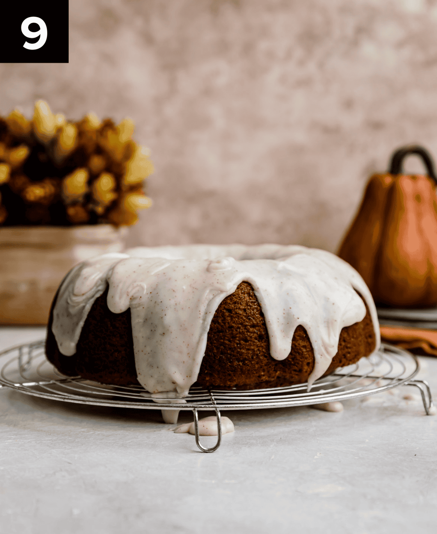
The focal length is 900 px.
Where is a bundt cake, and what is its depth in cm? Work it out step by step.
Location: (211, 316)
Opposite edges: (48, 322), (374, 311)
Size in pixels = √((374 - 48)² + (322 - 311)²) = 326 px
Real size ≈ 24.4 cm
Depth = focal length × real size / size in pixels = 900 × 24.4 / 326 = 67.4 cm
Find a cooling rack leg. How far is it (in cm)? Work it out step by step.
Location: (218, 431)
Opposite edges: (196, 408), (210, 452)
Size in pixels = √((210 - 196)² + (452 - 408)²) = 46 px
Real size ≈ 3.1 cm
Depth = focal length × real size / size in pixels = 900 × 3.1 / 46 = 60.7 cm
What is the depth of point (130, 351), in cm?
66.8
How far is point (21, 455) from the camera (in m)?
0.608
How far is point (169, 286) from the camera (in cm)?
66.2
